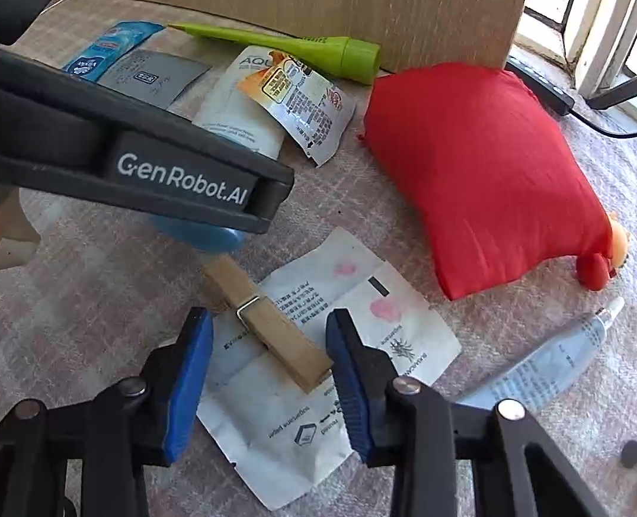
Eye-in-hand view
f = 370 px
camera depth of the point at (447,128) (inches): 5.3
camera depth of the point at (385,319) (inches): 5.7
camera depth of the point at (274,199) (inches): 3.6
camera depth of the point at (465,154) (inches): 5.1
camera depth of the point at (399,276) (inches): 6.0
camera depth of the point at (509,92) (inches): 6.0
